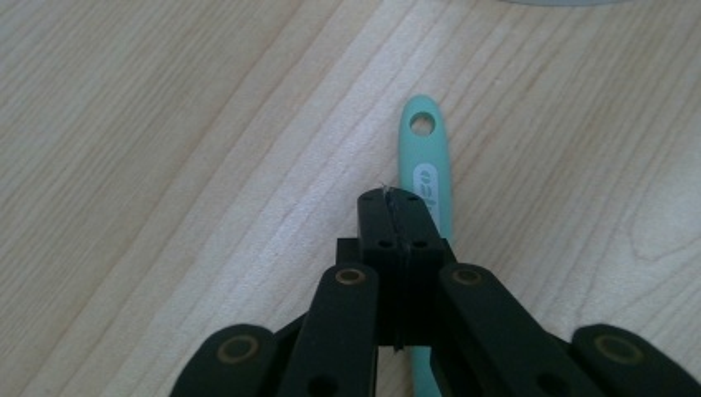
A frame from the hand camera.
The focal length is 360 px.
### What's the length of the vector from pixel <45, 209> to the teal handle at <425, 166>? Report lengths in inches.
5.1 in

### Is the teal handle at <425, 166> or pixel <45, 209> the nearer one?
the teal handle at <425, 166>

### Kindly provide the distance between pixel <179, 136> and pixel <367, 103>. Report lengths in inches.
2.5 in

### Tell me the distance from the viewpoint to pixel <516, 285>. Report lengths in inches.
4.4 in

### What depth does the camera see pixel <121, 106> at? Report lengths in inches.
4.8 in

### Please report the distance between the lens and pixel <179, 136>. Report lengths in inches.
4.7 in

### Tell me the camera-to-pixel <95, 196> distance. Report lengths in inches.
4.8 in

